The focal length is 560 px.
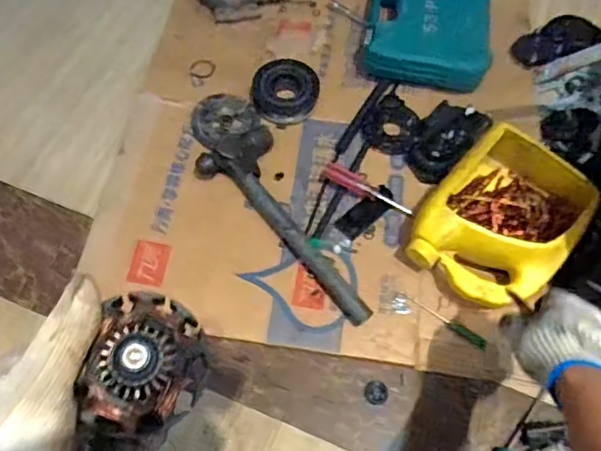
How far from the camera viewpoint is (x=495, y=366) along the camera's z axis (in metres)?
0.726

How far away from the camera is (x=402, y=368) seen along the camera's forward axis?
0.725 m

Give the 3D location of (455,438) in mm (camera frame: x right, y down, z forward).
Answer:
(191, 262, 693)

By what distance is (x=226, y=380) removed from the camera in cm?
71.0

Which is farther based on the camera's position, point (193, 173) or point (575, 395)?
point (193, 173)

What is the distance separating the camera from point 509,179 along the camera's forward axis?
32.61 inches

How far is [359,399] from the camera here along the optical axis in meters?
0.712

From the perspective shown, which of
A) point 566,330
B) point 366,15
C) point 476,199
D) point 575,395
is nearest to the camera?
point 575,395

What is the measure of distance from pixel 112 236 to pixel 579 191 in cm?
62.4

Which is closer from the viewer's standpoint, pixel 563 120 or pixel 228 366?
pixel 228 366

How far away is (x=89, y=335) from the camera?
0.971ft

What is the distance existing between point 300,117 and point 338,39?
18.6 centimetres

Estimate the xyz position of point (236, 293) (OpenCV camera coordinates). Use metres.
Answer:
(-0.090, 0.095, 0.786)

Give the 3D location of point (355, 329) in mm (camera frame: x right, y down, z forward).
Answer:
(72, 135, 732)

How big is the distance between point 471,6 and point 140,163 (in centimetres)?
59.7

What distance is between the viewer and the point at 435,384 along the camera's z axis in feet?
2.358

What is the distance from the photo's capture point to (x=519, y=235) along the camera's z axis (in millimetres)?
776

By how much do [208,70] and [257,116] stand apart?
0.480 feet

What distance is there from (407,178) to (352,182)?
0.083m

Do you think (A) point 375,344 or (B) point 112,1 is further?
(B) point 112,1

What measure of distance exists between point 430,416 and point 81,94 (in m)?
0.758

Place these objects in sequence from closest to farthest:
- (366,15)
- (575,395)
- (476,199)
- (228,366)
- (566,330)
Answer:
(575,395), (566,330), (228,366), (476,199), (366,15)

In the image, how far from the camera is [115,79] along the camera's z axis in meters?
0.980
